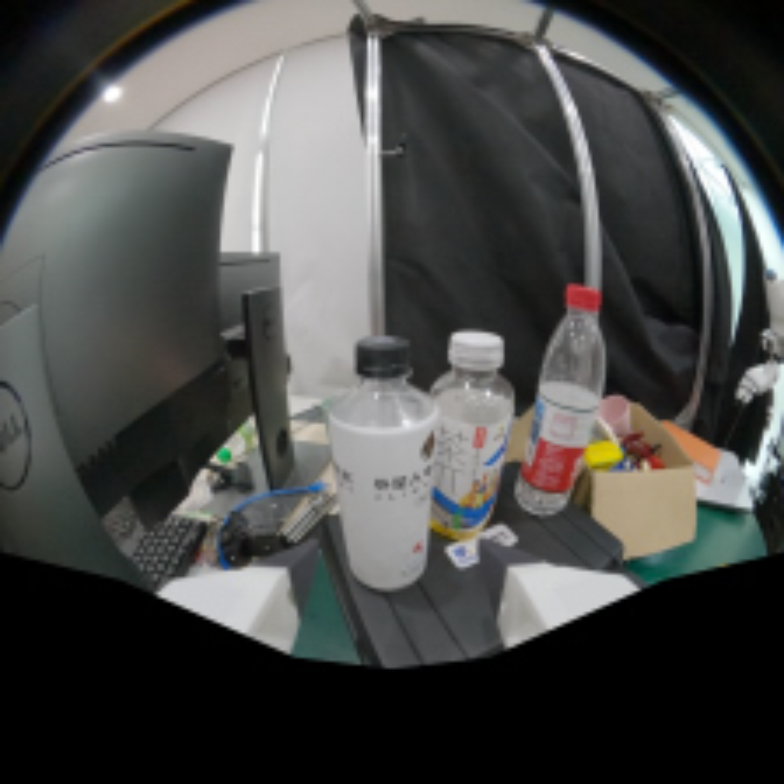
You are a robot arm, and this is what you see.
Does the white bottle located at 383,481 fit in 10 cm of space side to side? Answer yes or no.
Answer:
yes
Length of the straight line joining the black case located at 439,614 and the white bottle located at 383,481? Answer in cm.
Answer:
12.8 cm
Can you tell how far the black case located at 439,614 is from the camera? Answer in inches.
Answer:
7.2 in
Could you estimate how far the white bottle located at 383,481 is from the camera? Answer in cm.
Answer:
15.9 cm
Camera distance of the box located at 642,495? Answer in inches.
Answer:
11.5 in
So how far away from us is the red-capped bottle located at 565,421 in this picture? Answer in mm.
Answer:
227 mm
